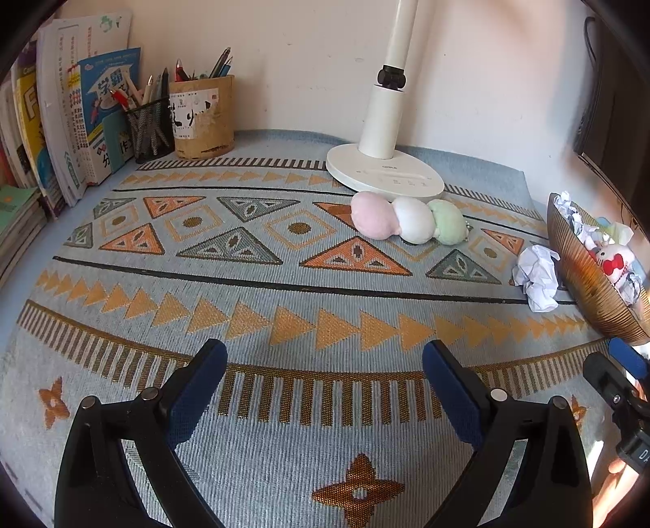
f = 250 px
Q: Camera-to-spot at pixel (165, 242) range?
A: 7.2 inches
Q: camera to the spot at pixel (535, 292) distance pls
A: 6.4 inches
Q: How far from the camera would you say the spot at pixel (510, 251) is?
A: 9.1 inches
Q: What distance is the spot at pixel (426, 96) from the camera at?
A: 11.7 inches
